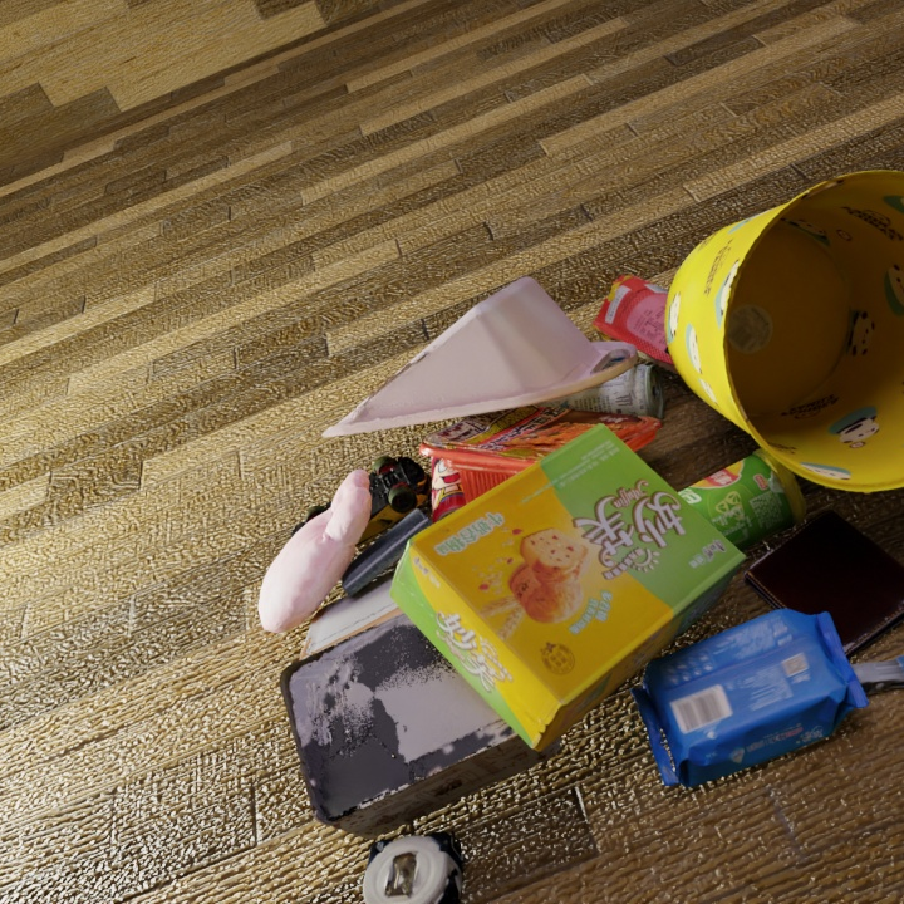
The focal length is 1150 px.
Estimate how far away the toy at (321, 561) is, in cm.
103.6
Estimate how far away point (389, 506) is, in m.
1.11
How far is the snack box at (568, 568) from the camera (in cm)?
82.7
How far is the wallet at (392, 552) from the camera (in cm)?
105.0
